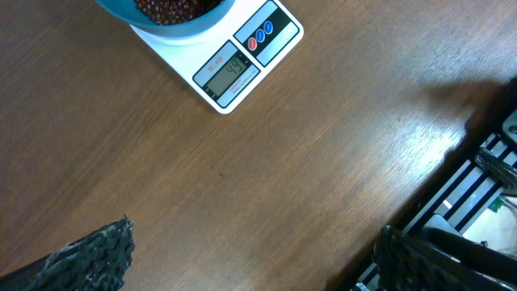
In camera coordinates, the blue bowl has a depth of 29.0 centimeters.
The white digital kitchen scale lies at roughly 32.5 centimeters from the camera.
